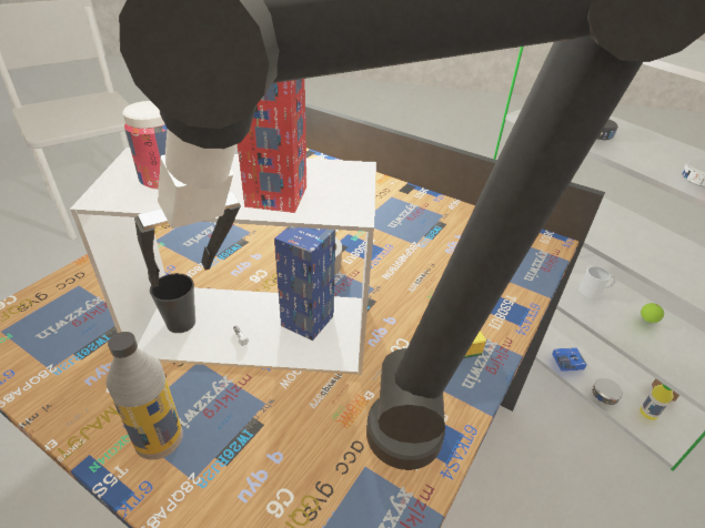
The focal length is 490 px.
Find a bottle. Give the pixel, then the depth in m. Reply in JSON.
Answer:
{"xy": [142, 398], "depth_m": 0.598}

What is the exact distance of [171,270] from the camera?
3.260 ft

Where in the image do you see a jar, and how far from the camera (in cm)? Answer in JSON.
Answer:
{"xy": [145, 140], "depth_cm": 61.9}

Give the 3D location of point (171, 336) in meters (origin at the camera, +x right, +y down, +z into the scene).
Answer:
(-0.314, 0.126, 0.846)

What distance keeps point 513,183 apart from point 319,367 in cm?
49.4

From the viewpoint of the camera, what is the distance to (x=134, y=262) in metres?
0.799

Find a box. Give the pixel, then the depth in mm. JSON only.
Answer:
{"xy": [305, 278], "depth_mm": 766}

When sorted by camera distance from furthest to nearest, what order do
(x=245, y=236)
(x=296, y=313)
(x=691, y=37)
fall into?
(x=245, y=236)
(x=296, y=313)
(x=691, y=37)

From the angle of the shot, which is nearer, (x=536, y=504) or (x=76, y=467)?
(x=76, y=467)

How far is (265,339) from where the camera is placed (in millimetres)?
848

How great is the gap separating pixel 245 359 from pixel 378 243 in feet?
1.375

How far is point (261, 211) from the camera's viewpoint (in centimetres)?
63.9

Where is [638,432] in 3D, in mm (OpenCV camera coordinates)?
(874, 513, 1488)

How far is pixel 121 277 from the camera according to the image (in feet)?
2.483

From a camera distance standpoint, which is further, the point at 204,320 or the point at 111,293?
the point at 204,320

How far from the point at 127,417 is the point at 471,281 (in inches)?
18.07

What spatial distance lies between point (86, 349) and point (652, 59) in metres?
0.867

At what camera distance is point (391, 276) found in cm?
100.5

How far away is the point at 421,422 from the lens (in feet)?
2.032

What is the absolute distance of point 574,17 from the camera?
12.55 inches

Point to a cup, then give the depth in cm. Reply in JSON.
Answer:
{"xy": [179, 308], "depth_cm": 80.9}
